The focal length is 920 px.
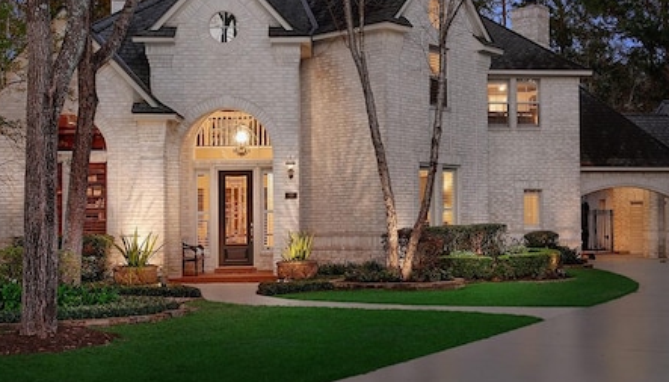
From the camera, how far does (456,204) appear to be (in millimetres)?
24197

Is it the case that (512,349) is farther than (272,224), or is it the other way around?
(272,224)

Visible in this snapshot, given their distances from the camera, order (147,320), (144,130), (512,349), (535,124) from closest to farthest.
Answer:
(512,349)
(147,320)
(144,130)
(535,124)

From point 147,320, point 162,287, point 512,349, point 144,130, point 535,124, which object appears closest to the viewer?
point 512,349

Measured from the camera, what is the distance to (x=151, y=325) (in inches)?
510

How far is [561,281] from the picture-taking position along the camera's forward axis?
20.3 m

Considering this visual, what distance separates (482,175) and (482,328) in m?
13.2

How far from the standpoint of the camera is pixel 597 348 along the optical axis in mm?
10670

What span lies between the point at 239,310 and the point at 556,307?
522 cm

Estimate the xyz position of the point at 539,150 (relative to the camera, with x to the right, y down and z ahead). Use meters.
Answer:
(6.14, -1.22, 27.41)

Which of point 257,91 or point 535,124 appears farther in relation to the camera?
point 535,124

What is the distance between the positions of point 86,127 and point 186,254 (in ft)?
23.4

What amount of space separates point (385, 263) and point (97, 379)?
13.5 m

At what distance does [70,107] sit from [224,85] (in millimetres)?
3631

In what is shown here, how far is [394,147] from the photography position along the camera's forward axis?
2211cm

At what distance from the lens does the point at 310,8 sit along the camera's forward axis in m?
24.5

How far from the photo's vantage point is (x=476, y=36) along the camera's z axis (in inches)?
990

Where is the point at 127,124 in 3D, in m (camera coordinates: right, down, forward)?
(-4.79, -1.54, 21.46)

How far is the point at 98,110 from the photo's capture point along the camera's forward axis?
21.4 m

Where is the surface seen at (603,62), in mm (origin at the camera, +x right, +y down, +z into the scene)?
(14671, -7004, 49898)

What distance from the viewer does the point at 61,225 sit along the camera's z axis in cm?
2220

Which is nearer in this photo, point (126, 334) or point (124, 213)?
point (126, 334)

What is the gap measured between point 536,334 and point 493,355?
1906mm
